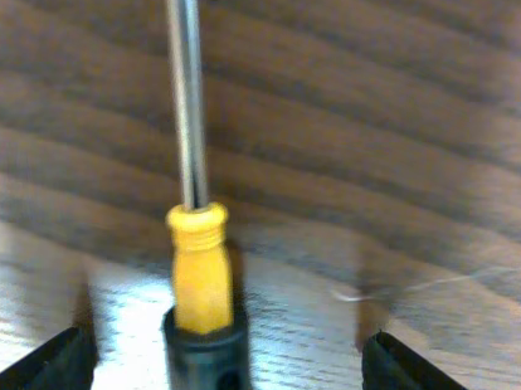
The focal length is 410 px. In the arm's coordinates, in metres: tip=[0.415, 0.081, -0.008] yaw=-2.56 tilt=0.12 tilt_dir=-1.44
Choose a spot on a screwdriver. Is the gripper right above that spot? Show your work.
Screwdriver: at (204, 321)
Where the gripper would land: (227, 352)
Error right in the image: about -0.005 m
Error up in the image: about 0.016 m
Image right, in the arm's axes = (cos(yaw), sin(yaw)) = (cos(-2.56), sin(-2.56)) = (-0.836, -0.549)
Image up, in the arm's axes = (-sin(yaw), cos(yaw)) = (0.549, -0.836)
Move = error right * image right + error up * image up = -0.005 * (-0.836, -0.549) + 0.016 * (0.549, -0.836) = (0.013, -0.011) m
Goal = tip + move = (0.415, 0.081) + (0.013, -0.011) = (0.428, 0.070) m
Length of the move = sqrt(0.013^2 + (-0.011)^2) = 0.017 m
Lined up (within 0.02 m)? 0.017 < 0.02, so yes
